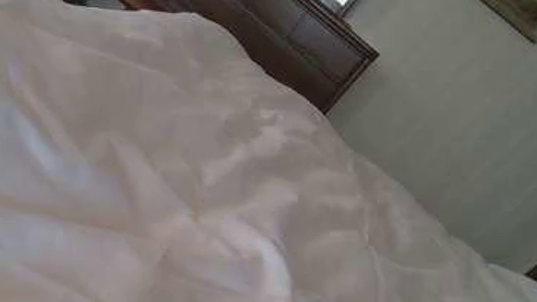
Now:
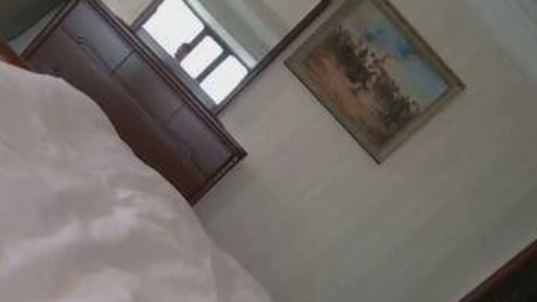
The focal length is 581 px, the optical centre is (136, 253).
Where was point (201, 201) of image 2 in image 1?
[333, 109]
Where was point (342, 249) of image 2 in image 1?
[492, 143]
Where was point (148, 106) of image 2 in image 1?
[271, 19]
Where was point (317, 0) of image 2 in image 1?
out of view
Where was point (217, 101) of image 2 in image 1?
[342, 2]
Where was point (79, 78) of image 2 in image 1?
[198, 1]
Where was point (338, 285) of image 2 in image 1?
[488, 182]
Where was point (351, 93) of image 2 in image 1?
out of view
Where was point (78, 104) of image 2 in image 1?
[213, 35]
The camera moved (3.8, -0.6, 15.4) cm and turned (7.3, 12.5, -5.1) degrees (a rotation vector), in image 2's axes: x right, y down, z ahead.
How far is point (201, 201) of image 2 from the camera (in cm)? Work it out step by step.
Match in image 1: (333, 109)
Lens distortion: small
Corrected for the turn = (333, 109) rotated by (-7.3, -12.5, 5.1) degrees = (205, 202)
Disparity in x = 205 - 201 = 4 px, too small to triangulate
Depth by eye ≈ 340.3 cm
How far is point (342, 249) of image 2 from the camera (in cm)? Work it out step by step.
Match in image 1: (492, 143)
Lens distortion: small
Corrected for the turn = (492, 143) rotated by (-7.3, -12.5, 5.1) degrees = (337, 249)
Disparity in x = 337 - 342 = -5 px, too small to triangulate
Depth by eye ≈ 340.4 cm
